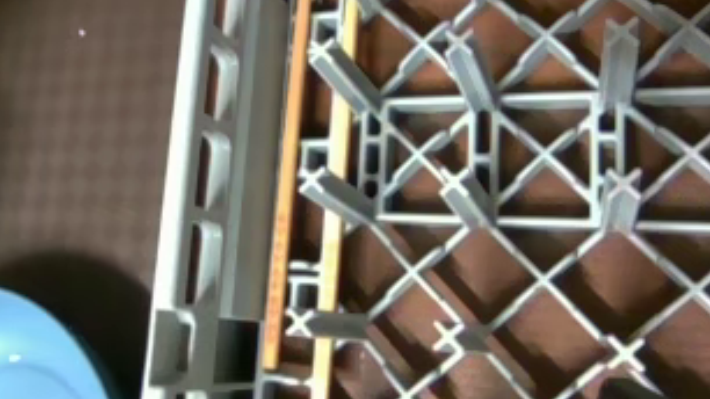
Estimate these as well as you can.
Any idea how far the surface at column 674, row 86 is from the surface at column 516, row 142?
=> 0.065 metres
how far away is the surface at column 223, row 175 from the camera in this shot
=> 0.330 metres
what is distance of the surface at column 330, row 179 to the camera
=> 0.304 metres
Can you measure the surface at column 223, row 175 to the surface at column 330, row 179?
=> 0.054 metres
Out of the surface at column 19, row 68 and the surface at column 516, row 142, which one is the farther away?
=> The surface at column 19, row 68
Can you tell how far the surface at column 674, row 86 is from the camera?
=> 0.342 metres
